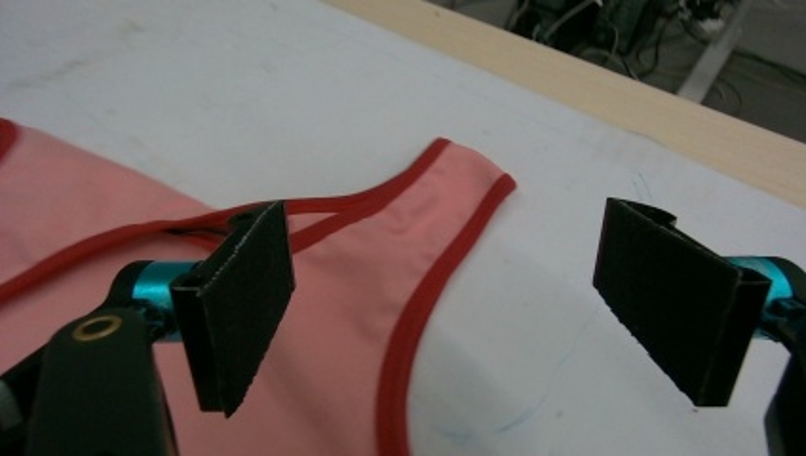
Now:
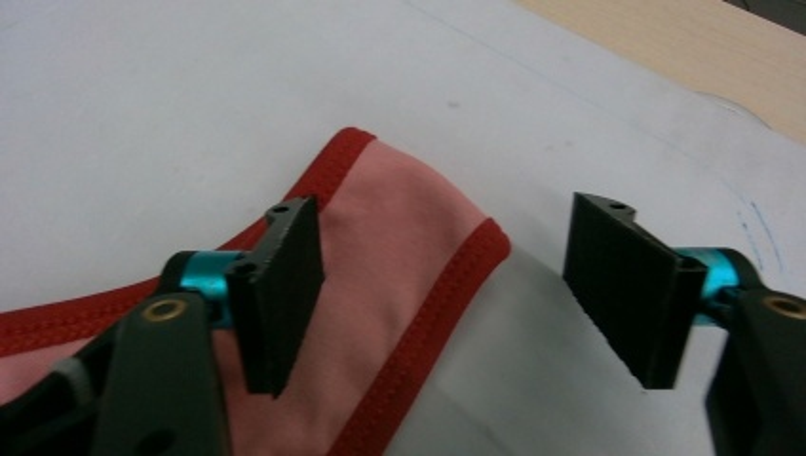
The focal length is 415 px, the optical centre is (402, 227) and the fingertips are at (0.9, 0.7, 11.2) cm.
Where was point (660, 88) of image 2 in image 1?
[597, 124]
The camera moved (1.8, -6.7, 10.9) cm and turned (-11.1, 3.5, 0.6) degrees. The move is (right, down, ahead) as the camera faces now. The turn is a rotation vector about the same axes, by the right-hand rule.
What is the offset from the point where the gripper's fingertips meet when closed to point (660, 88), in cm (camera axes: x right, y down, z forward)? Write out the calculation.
Match in image 1: (597, 124)
Lens distortion: small
With the camera's turn undone = (597, 124) rotated by (11.1, -3.5, -0.6) degrees = (578, 35)
Disparity in x = 578 - 660 = -82 px
Pixels from centre = 578 - 402 = 176 px
Depth = (focal length * move right - pixels from centre * move ahead) / disparity = (415 * 1.8 - 176 * 10.9) / (-82) = (747 - 1918.4) / (-82) = -1171.4 / (-82) = 14.3 cm
Right of the camera ~ 9.0 cm
Down from the camera ~ -4.9 cm
Offset = (right, down, depth) - fingertips = (9.0, -4.9, 14.3) - (0.9, 0.7, 11.2) = (8.1, -5.6, 3.1) cm
Is that point where the fingertips would close? no
